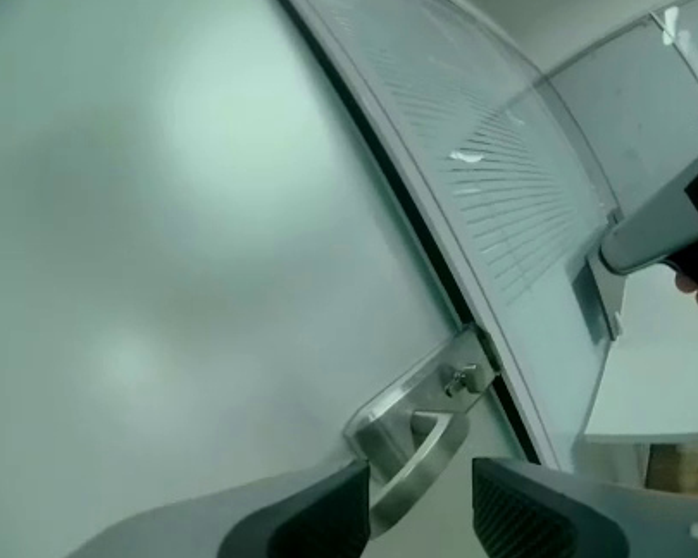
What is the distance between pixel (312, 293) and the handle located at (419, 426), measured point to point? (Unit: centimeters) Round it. 14 cm.
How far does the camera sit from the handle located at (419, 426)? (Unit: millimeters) 179 mm.
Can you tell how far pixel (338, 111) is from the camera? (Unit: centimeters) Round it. 32 cm.
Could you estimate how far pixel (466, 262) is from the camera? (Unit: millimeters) 275 mm.
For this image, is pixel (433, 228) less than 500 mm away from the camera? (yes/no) Yes.
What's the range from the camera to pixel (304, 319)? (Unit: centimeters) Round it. 21 cm.
